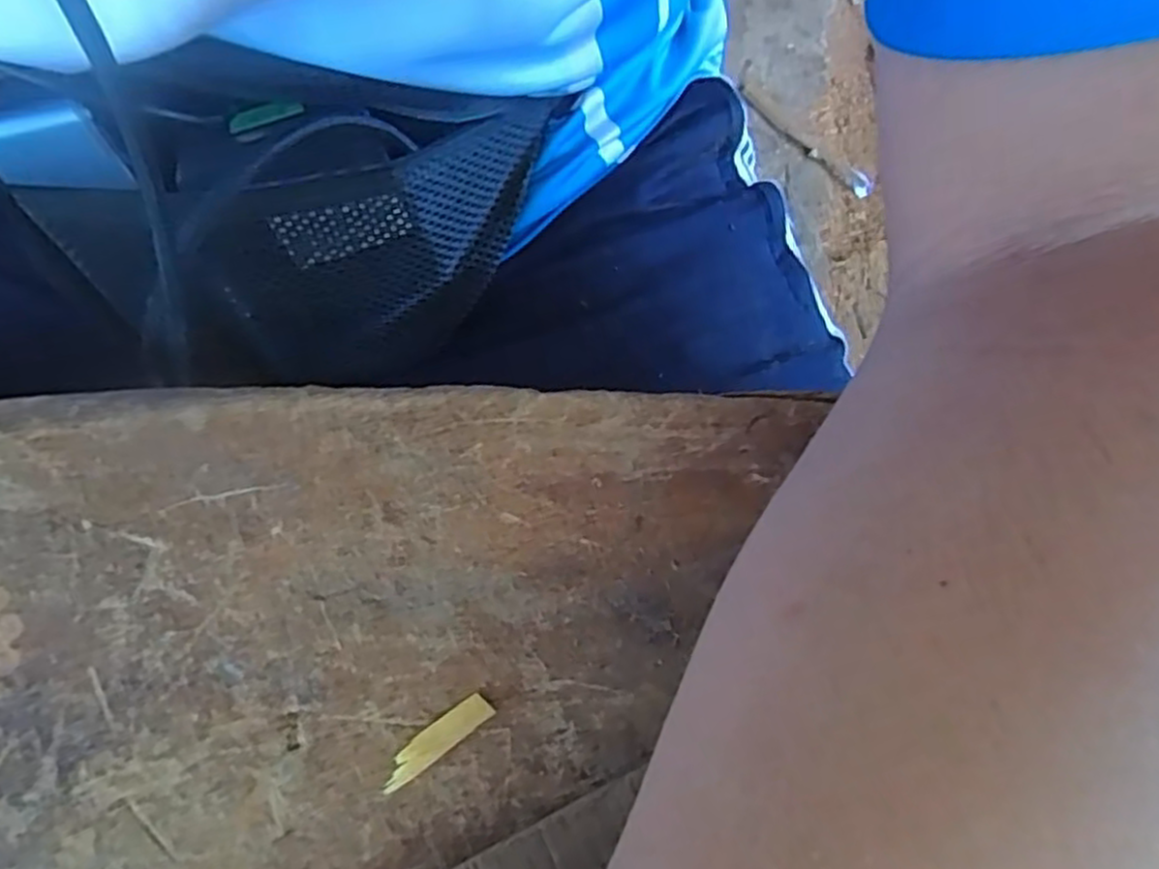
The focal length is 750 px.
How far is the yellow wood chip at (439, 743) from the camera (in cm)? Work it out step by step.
Endpoints: (383, 791), (491, 704)
Real span ~ 3.1 cm
Span in pixels = sqrt((491 - 383)**2 + (791 - 704)**2) = 139 px
Depth = focal length * real span / span in pixels = 750 * 3.1 / 139 = 16.7 cm
